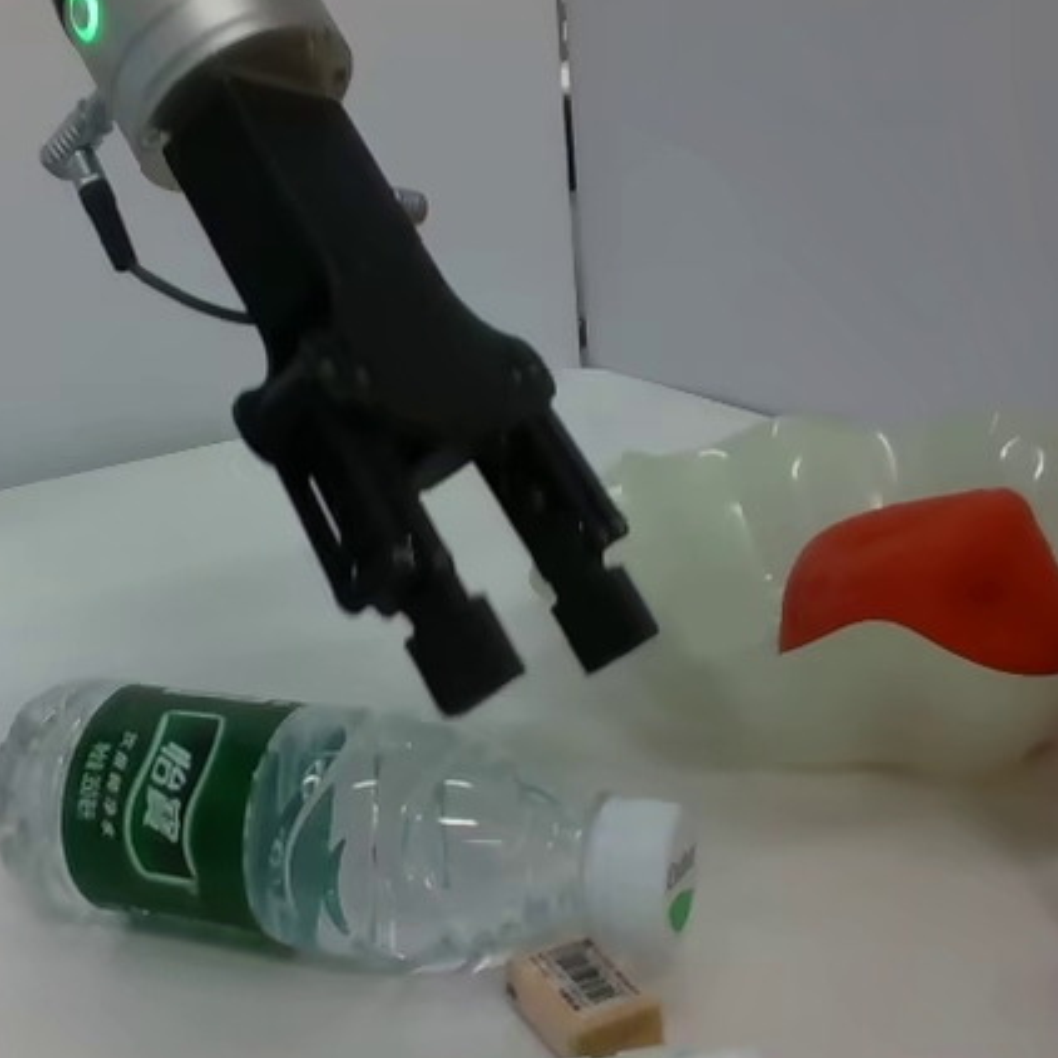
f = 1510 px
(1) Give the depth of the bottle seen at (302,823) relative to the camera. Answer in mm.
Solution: 356
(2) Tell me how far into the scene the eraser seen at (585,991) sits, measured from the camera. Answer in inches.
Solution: 13.2
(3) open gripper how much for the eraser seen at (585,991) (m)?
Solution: 0.029
